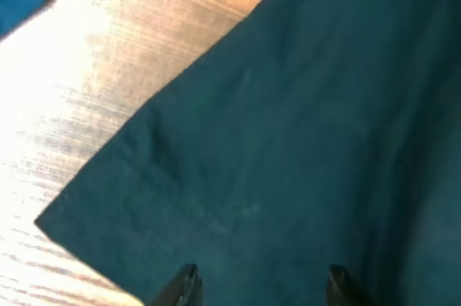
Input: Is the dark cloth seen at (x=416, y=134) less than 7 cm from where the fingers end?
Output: No.
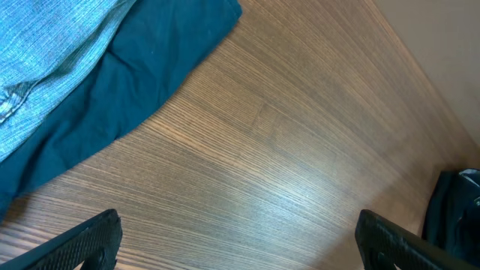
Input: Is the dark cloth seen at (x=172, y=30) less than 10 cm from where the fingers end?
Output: No.
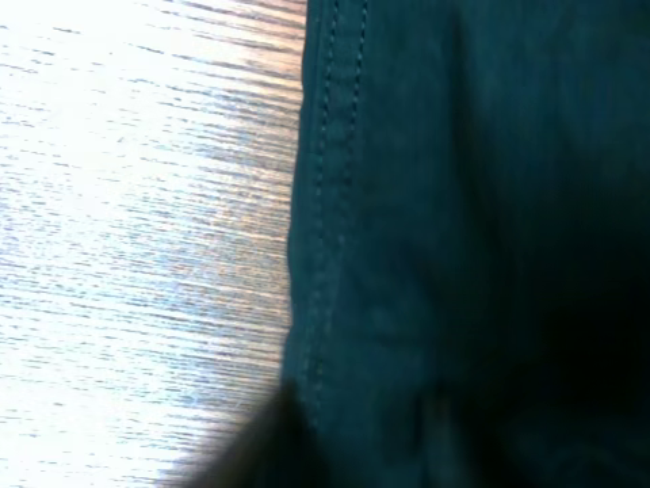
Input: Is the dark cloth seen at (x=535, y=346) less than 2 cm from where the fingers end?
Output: No.
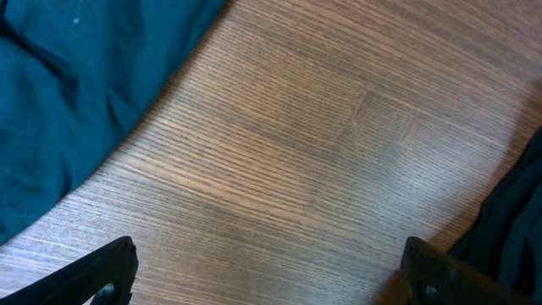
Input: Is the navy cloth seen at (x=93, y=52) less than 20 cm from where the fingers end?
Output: Yes.
